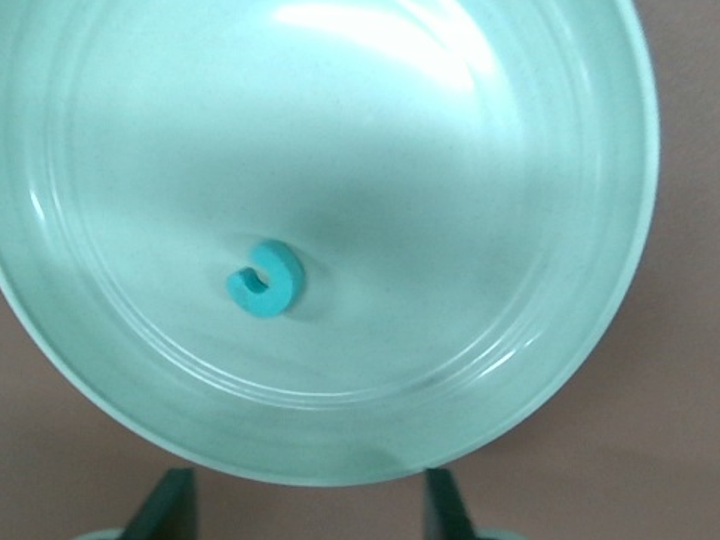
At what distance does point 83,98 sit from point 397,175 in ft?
0.324

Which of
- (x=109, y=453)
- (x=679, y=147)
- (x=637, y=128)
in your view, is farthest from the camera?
(x=109, y=453)

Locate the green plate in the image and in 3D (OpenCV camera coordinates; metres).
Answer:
(89, 92), at (-0.082, -0.054, 0.173)

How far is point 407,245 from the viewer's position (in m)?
0.185

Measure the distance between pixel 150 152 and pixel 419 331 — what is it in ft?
0.342

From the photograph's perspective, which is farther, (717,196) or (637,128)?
(717,196)

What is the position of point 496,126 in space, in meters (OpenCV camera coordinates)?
(0.040, -0.042, 0.172)

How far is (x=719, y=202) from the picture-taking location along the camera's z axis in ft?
0.597

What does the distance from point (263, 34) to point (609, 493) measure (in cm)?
20.3

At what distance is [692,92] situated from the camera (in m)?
0.172

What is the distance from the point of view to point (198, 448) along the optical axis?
190 mm

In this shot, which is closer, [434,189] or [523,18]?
[523,18]

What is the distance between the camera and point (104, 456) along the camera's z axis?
226mm

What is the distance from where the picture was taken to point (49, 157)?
0.175 m

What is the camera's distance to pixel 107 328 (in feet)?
0.620

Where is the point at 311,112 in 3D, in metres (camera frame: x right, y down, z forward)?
(-0.015, -0.048, 0.175)

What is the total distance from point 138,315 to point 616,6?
6.63 inches

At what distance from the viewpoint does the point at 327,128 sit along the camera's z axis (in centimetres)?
17.6
